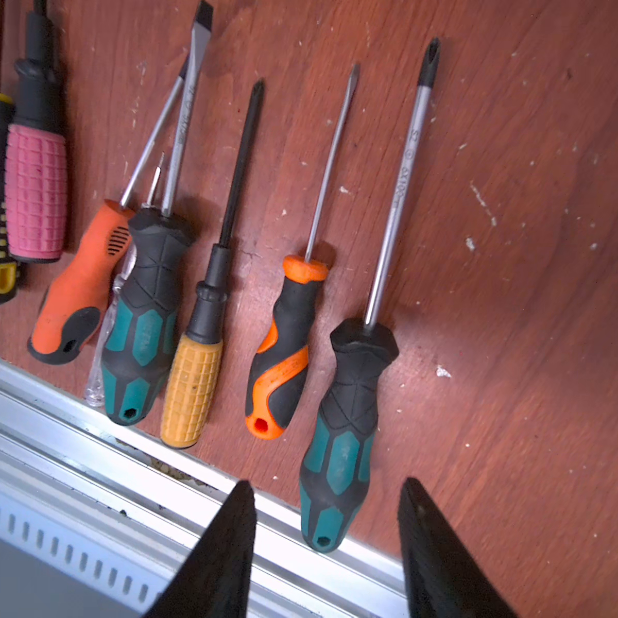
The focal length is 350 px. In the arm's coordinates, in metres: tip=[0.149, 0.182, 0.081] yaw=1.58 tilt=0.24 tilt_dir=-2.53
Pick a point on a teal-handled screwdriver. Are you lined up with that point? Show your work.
Teal-handled screwdriver: pixel (345, 428)
Spot straight below the gripper: (354, 401)
Error right in the picture ~ -0.003 m
Error up in the picture ~ -0.011 m
Picture right, in the arm's axes = (cos(yaw), sin(yaw)) = (cos(1.58), sin(1.58)) = (-0.009, 1.000)
Picture up, in the arm's axes = (-sin(yaw), cos(yaw)) = (-1.000, -0.009)
Move = error right * picture right + error up * picture up = -0.003 * (-0.009, 1.000) + (-0.011) * (-1.000, -0.009) = (0.011, -0.003) m
New position = tip + move = (0.149, 0.182) + (0.011, -0.003) = (0.160, 0.179) m
Length of the move = sqrt(0.011**2 + (-0.003)**2) = 0.011 m
Lined up (within 0.02 m)? 0.011 < 0.02, so yes
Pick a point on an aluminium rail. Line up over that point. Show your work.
Aluminium rail: pixel (13, 374)
Spot straight below the gripper: (354, 401)
Error right in the picture ~ -0.201 m
Error up in the picture ~ -0.016 m (measured in the arm's xy plane; from this camera angle, the point appears above the landing spot)
Picture right, in the arm's axes = (cos(yaw), sin(yaw)) = (cos(1.58), sin(1.58)) = (-0.009, 1.000)
Picture up, in the arm's axes = (-sin(yaw), cos(yaw)) = (-1.000, -0.009)
Move = error right * picture right + error up * picture up = -0.201 * (-0.009, 1.000) + (-0.016) * (-1.000, -0.009) = (0.018, -0.201) m
New position = tip + move = (0.149, 0.182) + (0.018, -0.201) = (0.167, -0.019) m
Length of the move = sqrt(0.018**2 + (-0.201)**2) = 0.202 m
Lined up before moving (within 0.02 m)? 0.202 >= 0.02, so no
